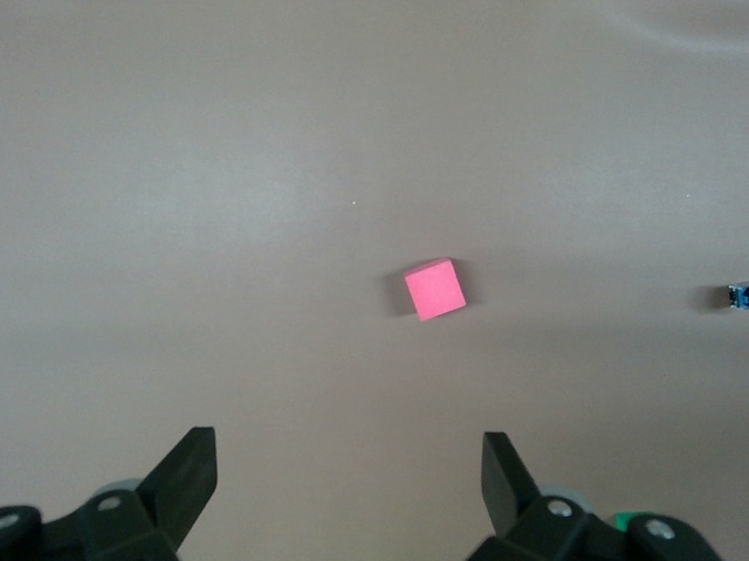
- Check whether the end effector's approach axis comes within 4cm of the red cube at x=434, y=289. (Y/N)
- N
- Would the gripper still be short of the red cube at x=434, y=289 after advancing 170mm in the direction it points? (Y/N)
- Y
